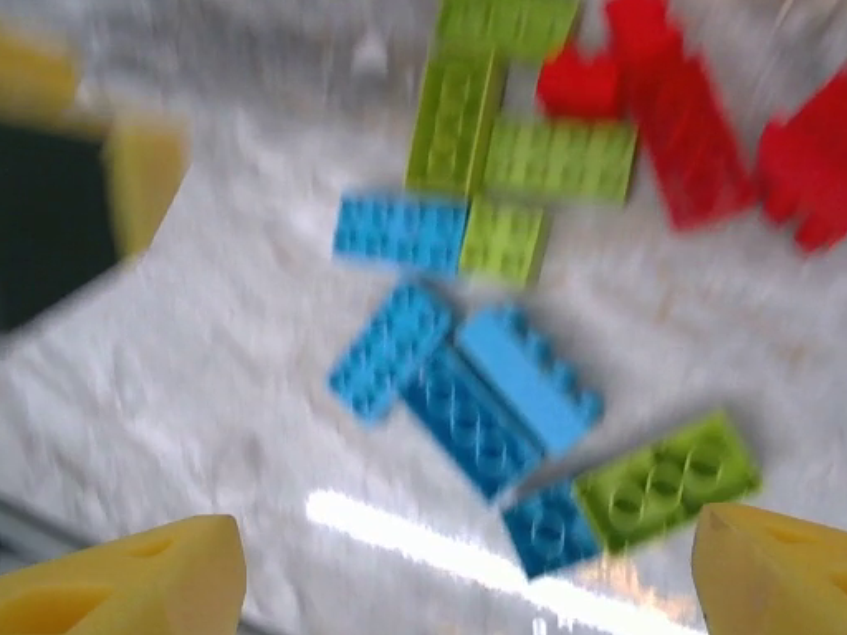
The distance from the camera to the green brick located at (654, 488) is 24 cm.
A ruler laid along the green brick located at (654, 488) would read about 6 cm.
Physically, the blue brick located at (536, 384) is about 6 cm in length.
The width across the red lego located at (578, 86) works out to 3 cm.
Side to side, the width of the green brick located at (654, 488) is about 3 cm.
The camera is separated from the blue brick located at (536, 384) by 25 cm.
